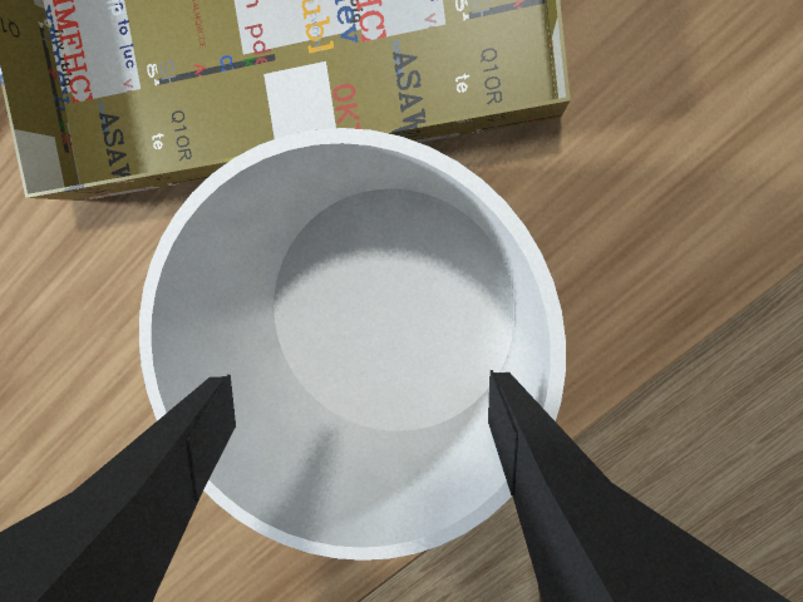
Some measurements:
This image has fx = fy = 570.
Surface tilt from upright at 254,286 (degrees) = 11
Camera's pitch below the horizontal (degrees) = 77
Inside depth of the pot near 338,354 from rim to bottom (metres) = 0.091
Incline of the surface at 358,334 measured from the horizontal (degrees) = 0
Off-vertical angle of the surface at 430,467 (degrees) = 7
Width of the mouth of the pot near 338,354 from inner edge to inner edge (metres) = 0.141
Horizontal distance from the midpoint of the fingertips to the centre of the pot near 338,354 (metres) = 0.016
